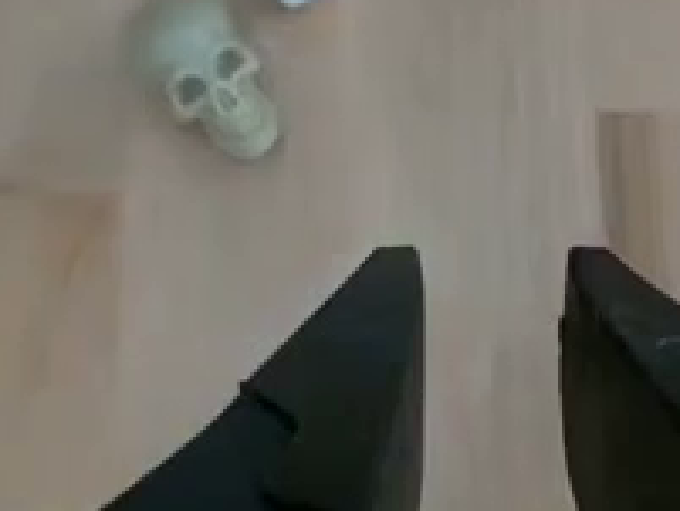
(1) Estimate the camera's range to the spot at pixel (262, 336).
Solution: 0.198 meters
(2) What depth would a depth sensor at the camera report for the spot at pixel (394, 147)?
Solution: 0.201 meters
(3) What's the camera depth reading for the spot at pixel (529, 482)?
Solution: 0.190 meters
